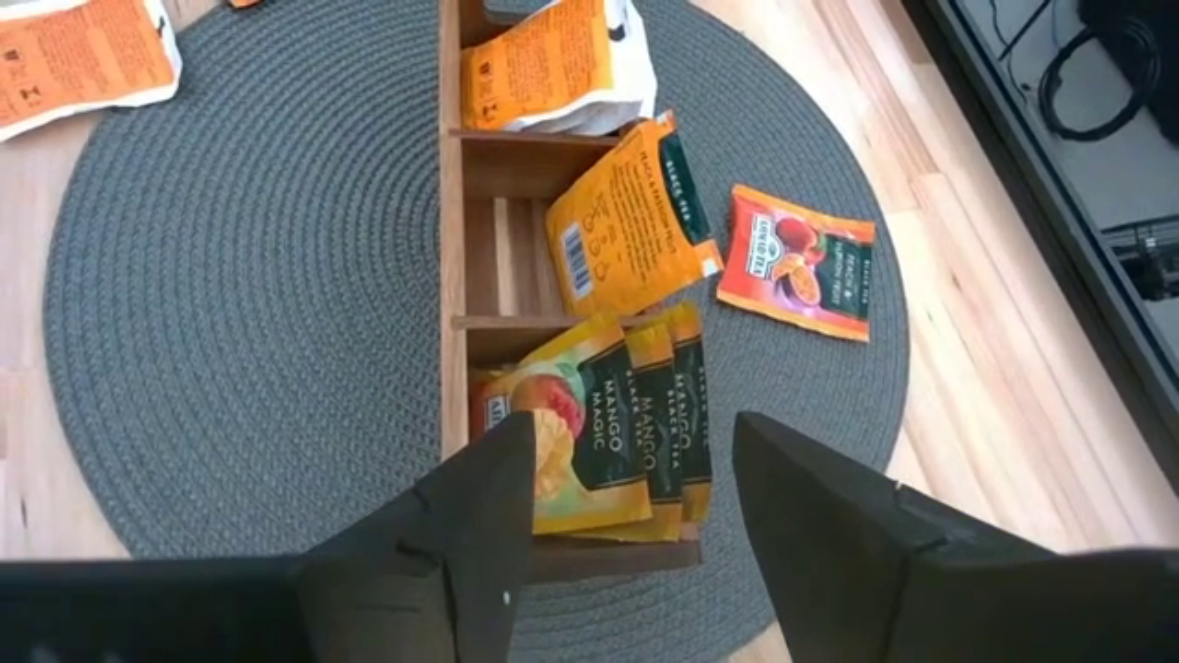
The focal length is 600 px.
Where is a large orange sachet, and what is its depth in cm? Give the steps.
Pixel: (796, 277)
Opposite edges: (732, 245), (871, 284)
Apparent size = sqrt((871 - 732)**2 + (284 - 245)**2) = 144 px
Physical size ~ 7.3 cm
Distance from the camera = focal length * physical size / apparent size = 600 * 7.3 / 144 = 30.4 cm
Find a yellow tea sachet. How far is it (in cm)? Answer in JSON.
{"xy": [632, 245], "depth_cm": 21.7}
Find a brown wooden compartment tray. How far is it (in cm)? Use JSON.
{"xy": [505, 172], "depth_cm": 24.5}
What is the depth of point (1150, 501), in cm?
28.4
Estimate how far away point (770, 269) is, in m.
0.281
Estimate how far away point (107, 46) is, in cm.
25.7
